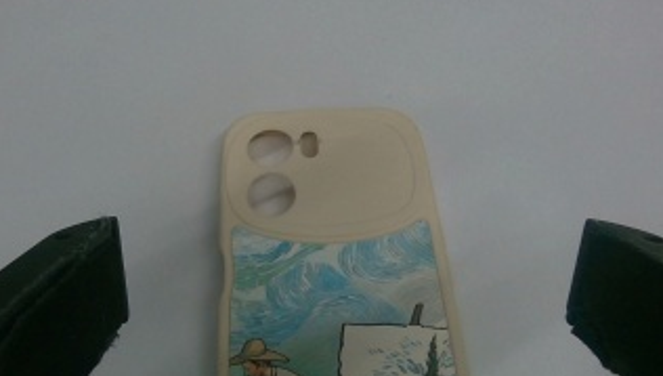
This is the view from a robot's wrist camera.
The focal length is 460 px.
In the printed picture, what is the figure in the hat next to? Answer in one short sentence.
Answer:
The figure in the hat is next to a canvas with a drawing on it.
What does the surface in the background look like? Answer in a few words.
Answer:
Plain, pale grey-white surface
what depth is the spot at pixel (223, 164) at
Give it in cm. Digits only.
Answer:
18.5
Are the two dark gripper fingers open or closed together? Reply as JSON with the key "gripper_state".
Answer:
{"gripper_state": "open"}
